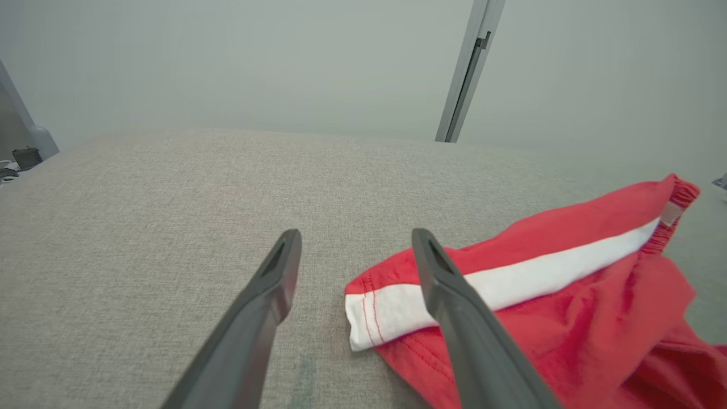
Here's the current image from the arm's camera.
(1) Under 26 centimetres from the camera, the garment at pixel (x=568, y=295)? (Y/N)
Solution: Y.
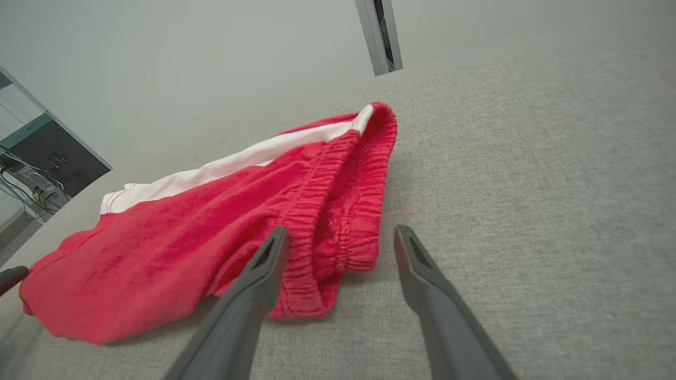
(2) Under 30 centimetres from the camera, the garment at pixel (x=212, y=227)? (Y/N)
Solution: Y.
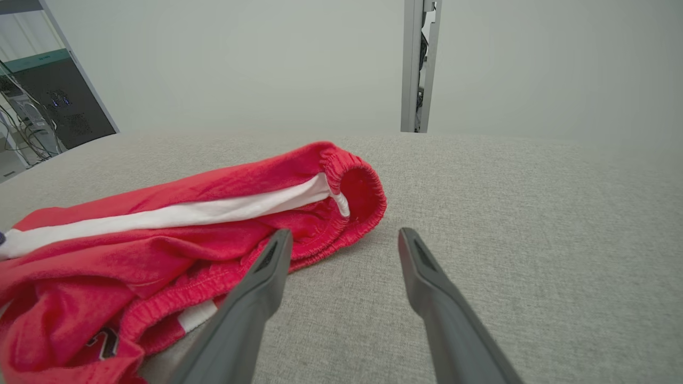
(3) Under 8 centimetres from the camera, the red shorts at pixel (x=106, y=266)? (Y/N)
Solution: N.
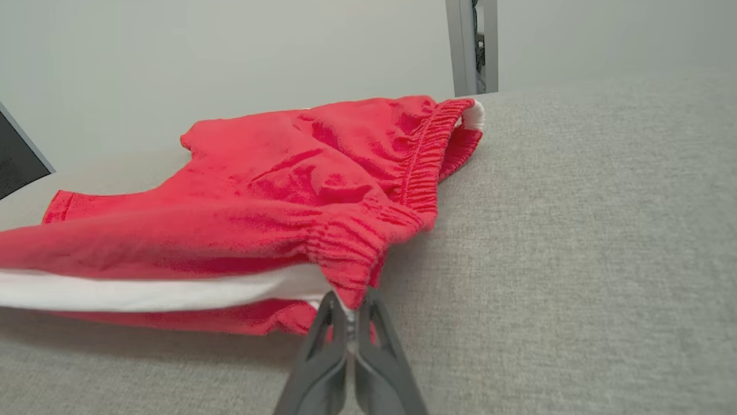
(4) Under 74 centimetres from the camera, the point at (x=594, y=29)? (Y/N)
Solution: Y.
